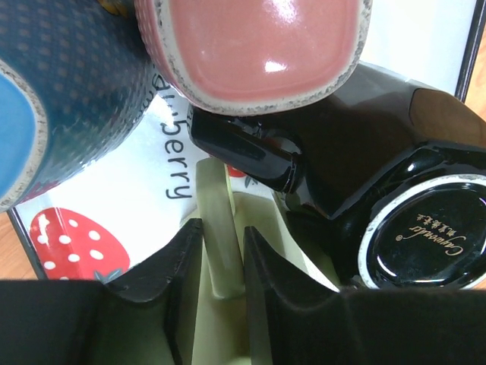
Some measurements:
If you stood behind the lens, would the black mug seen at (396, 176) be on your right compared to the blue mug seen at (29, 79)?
yes
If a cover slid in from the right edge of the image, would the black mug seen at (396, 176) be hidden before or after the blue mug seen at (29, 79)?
before
